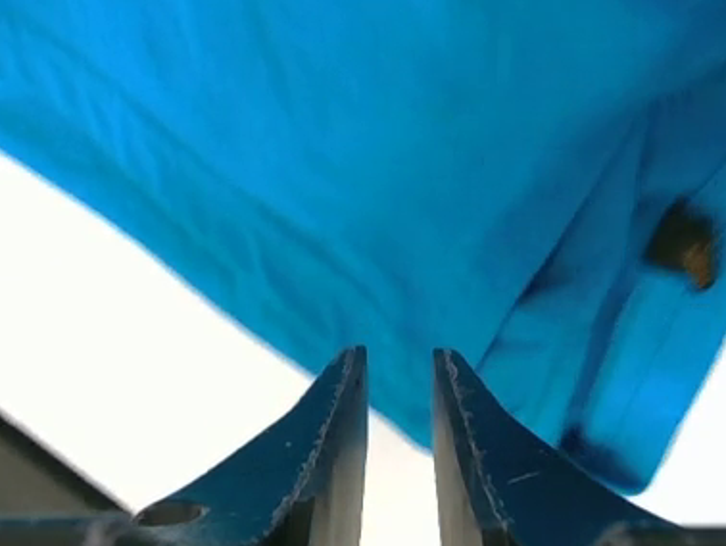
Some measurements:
Measured from the camera, the farther of the spot at 690,195 and the spot at 306,458 is the spot at 690,195.
Measured from the camera, the farther of the spot at 721,10 and the spot at 588,143 is the spot at 588,143.
Measured from the camera, the farther of the spot at 335,250 and the spot at 24,483 is the spot at 24,483.
The spot at 442,173 lies at roughly 17 cm from the camera.
Measured in 3D, the distance from the spot at 442,173 to the spot at 690,195 is 5 cm.
